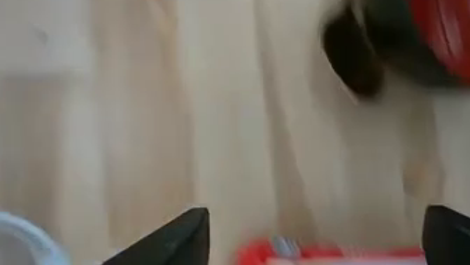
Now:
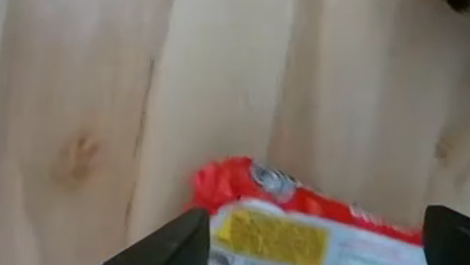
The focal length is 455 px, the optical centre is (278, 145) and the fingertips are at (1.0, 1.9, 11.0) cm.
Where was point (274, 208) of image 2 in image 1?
[289, 262]
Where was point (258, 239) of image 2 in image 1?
out of view
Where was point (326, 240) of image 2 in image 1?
out of view
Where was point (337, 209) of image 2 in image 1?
[332, 252]
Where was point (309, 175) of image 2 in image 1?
[310, 233]
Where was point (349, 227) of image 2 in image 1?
[344, 262]
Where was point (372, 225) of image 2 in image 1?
[361, 255]
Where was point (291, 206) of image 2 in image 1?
[301, 257]
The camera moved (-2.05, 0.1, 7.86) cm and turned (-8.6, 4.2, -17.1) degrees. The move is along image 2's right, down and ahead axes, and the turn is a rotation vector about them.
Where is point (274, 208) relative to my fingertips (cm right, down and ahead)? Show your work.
Match in image 1: (289, 262)
Lens distortion: small
Without the rotation = (289, 262) rotated by (8.6, -4.2, 17.1) degrees = (232, 186)
Parallax in x = 232 − 274 = -42 px
Pixels from centre = 232 − 278 = -46 px
Depth = (focal length × move right − pixels from centre × move ahead) / parallax = (455 × (-2.05) − (-46) × 7.86) / (-42) = (-932.75 − (-361.56)) / (-42) = -571.19 / (-42) = 13.6 cm
Right of the camera = (x − centre x) × depth / focal length = (274 − 278) × 13.6 / 455 = -0.1 cm
Down from the camera = (y − centre y) × depth / focal length = (208 − 145) × 13.6 / 455 = 1.9 cm
Offset = (right, down, depth) − fingertips = (-0.1, 1.9, 13.6) − (1.0, 1.9, 11.0) = (-1.1, 0.0, 2.6) cm
Between the fingers? no
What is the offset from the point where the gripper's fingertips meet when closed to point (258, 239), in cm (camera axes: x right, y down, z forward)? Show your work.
Match in image 1: out of view, so can't triangulate
Estimated depth ≈ 13.2 cm
Right of the camera = (x − centre x) × depth / focal length = (258 − 278) × 13.2 / 455 = -0.6 cm
Down from the camera = (y − centre y) × depth / focal length = (239 − 145) × 13.2 / 455 = 2.7 cm
Offset = (right, down, depth) − fingertips = (-0.6, 2.7, 13.2) − (1.0, 1.9, 11.0) = (-1.6, 0.8, 2.2) cm
Between the fingers? no
